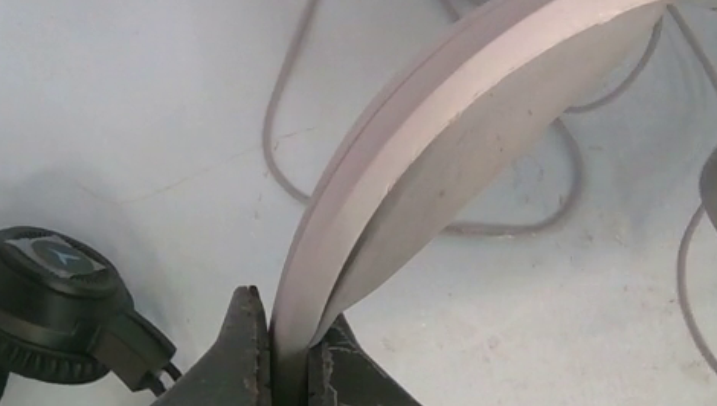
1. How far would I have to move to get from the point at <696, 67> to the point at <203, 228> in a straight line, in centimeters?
31.3 centimeters
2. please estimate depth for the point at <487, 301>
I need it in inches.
15.6 inches
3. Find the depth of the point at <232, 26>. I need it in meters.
0.433 meters
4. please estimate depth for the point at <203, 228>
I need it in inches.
16.3 inches
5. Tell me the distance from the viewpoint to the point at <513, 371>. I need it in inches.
15.3 inches
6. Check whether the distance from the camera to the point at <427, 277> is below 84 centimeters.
Yes
